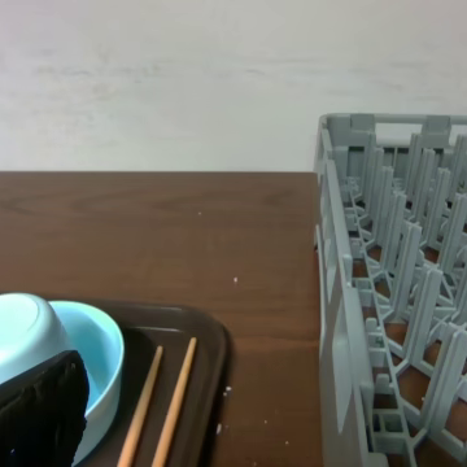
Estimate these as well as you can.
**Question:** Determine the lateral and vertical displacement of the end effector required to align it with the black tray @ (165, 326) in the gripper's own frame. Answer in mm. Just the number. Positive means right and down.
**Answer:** [-95, 138]

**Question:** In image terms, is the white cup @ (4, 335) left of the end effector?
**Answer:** yes

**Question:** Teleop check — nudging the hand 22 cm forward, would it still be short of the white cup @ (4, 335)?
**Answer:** no

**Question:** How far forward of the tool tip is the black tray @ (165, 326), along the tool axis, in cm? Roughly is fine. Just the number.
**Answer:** 20

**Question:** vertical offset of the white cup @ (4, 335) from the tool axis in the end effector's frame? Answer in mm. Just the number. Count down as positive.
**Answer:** 64

